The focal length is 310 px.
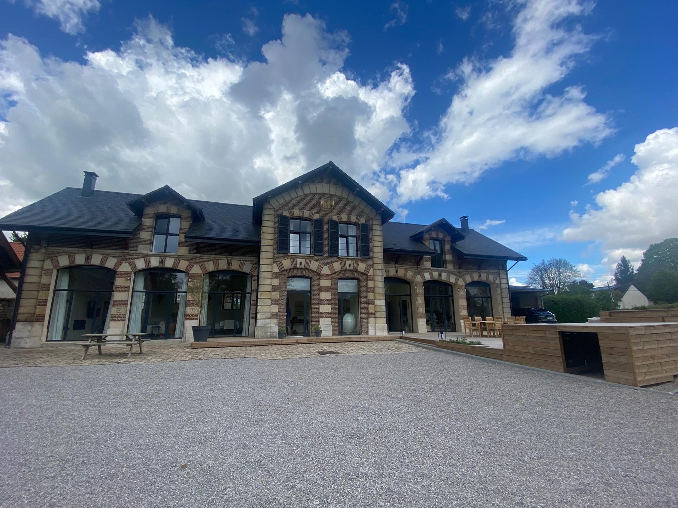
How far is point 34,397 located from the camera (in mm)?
5286

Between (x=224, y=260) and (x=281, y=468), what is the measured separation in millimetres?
12706

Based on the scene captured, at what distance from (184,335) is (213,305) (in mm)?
1777

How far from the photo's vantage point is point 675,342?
627 centimetres

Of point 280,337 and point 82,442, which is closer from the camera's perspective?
point 82,442

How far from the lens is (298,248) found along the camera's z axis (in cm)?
1471

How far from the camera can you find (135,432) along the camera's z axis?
378 cm

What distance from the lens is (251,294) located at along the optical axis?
14.8 meters

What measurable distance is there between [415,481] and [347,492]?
0.64 meters

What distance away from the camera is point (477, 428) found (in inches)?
153

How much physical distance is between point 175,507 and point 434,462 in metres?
2.31

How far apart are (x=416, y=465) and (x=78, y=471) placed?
3217 millimetres

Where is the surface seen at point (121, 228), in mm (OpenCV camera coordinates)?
(-9301, -1077, 13191)

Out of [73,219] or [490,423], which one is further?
[73,219]

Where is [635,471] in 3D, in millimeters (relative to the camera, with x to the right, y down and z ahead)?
(2817, 2071, 2895)

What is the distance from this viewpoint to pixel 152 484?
2653 mm

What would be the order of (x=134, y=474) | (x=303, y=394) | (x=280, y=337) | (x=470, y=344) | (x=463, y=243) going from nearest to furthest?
(x=134, y=474) → (x=303, y=394) → (x=470, y=344) → (x=280, y=337) → (x=463, y=243)

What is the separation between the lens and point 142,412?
448 centimetres

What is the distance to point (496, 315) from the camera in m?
18.5

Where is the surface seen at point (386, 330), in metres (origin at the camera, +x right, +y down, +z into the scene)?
(2.27, 3.73, 14.81)

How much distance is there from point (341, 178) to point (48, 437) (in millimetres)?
13939

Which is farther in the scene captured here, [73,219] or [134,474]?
[73,219]

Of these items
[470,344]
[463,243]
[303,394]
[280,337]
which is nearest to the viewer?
[303,394]
